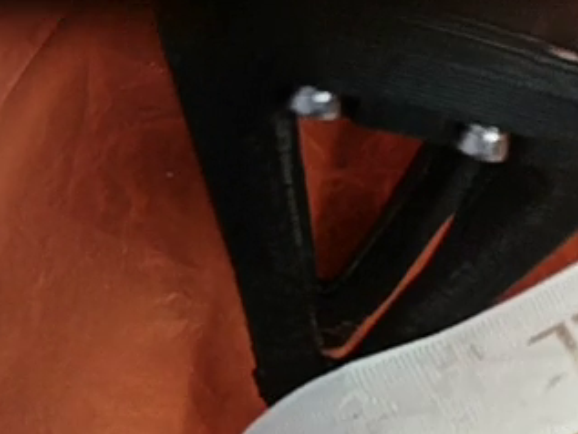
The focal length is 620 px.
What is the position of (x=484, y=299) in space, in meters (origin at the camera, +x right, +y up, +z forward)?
(0.029, -0.012, 0.087)

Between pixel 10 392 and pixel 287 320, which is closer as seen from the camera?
pixel 287 320

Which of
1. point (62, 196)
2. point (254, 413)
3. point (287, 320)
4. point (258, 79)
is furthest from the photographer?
point (62, 196)

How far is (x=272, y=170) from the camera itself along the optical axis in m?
0.074

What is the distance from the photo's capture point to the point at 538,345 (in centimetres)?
8.6

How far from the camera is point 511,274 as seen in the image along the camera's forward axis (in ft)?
0.274

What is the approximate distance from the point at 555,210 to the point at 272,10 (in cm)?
4.4

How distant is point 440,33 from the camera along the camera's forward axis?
0.061 m

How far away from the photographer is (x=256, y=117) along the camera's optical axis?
6.9 centimetres

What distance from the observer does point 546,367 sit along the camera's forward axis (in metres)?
0.085

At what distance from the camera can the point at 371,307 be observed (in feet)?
0.414

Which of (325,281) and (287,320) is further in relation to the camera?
(325,281)

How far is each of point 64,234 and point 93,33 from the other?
0.054 m

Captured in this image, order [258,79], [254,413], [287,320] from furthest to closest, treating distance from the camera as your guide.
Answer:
[254,413], [287,320], [258,79]

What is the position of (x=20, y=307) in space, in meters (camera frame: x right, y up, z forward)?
(-0.068, -0.023, 0.145)

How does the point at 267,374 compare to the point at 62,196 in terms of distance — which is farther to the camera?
the point at 62,196

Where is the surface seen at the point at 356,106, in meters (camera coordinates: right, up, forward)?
(0.008, 0.013, 0.071)

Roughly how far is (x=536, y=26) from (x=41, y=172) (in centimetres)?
12.8

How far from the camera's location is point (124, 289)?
14.7 centimetres

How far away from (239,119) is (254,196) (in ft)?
0.037

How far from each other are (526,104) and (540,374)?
42 mm

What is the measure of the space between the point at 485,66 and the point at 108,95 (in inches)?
4.49

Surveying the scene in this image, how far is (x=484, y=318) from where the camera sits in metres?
0.089
